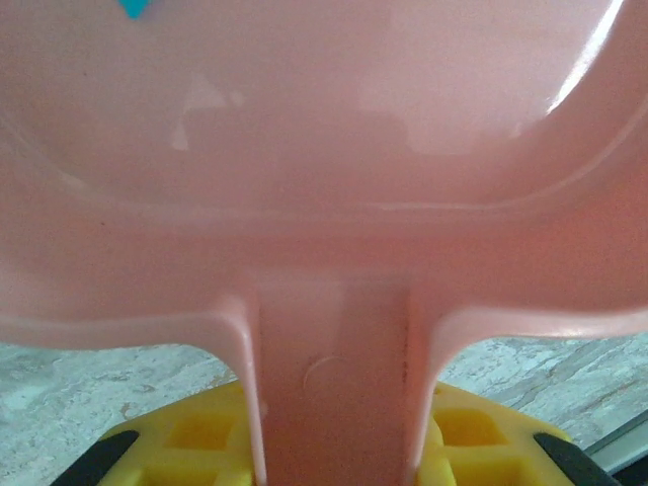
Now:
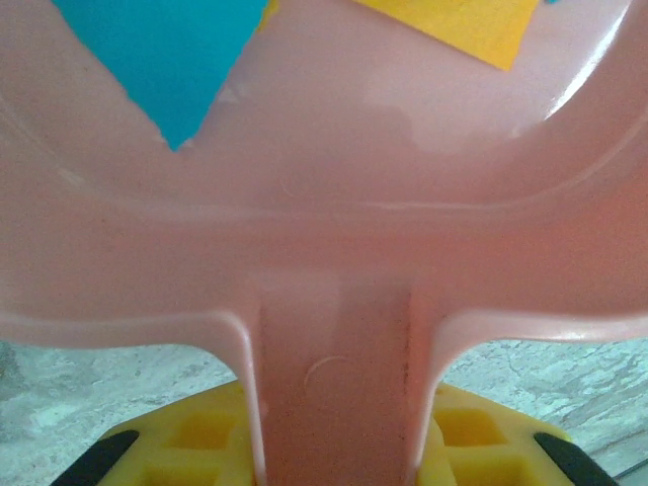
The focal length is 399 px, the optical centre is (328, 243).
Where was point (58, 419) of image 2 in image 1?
[28, 403]
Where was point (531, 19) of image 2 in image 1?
out of view
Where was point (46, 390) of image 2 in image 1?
[7, 372]
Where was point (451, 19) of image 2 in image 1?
out of view
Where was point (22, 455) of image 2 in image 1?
[0, 440]
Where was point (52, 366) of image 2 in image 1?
[8, 347]
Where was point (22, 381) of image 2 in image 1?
out of view
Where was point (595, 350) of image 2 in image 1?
hidden
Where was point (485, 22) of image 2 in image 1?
out of view
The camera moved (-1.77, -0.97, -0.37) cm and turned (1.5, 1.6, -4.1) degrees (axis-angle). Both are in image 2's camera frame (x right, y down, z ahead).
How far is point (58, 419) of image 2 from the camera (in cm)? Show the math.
Same point in image 1: (28, 403)
Lens distortion: small
With the camera's turn undone = (28, 403) rotated by (-1.5, -1.6, 4.1) degrees = (-5, 396)
Shift in x = -5 - 58 = -63 px
Pixels from centre = -5 - 328 = -333 px
Depth = (focal length * move right - pixels from centre * move ahead) / shift = (399 * (-1.77) - (-333) * (-0.37)) / (-63) = (-706.23 - 123.21) / (-63) = -829.44 / (-63) = 13.2 cm
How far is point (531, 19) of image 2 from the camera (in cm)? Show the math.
Same point in image 1: out of view, so can't triangulate
Estimated depth ~ 7.1 cm
